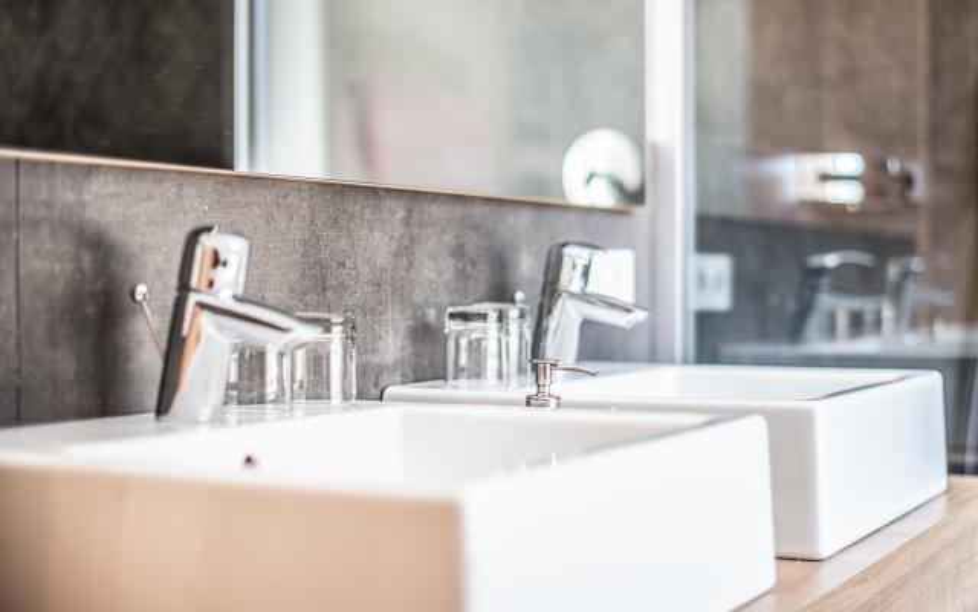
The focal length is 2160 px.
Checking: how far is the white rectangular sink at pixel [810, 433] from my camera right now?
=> 2.05 m
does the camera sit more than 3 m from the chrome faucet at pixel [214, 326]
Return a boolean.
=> false
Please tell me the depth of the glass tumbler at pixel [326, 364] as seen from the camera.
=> 2.15 m
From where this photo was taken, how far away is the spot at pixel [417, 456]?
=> 2.06 m
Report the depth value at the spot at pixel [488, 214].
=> 2.55 m
